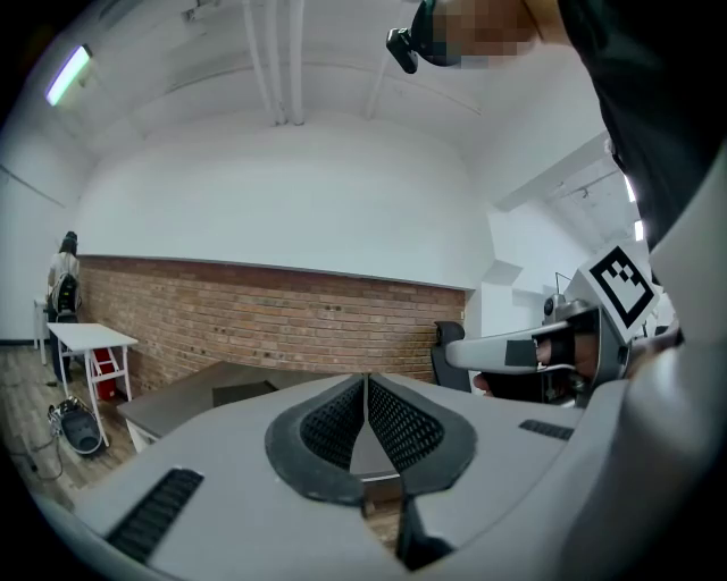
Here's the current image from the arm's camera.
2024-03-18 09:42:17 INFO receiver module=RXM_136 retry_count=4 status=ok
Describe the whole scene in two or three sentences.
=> A pale gripper with dark, textured fingertips fills the bottom of a fisheye view, with a grey table surface just beyond it. Behind are a brick lower wall, white upper walls and a white ceiling with pipes, and on the left a person stands near a small white table with a dark bin on the floor. On the right, a hand holds another gripper-like device bearing a black-and-white square marker, and a person with a blurred face is at the top.
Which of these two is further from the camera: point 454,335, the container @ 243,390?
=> point 454,335
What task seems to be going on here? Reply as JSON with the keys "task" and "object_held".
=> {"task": "a person appears to be operating hand-held grippers near a table, but the specific task is unclear", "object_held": null}
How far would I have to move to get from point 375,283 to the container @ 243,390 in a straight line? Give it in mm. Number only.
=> 1000
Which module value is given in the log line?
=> RXM_136
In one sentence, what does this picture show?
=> It is a fisheye view from a gripper with black ridged fingertips, looking across a white-walled room with a brick lower wall while a person leans in at the upper right.
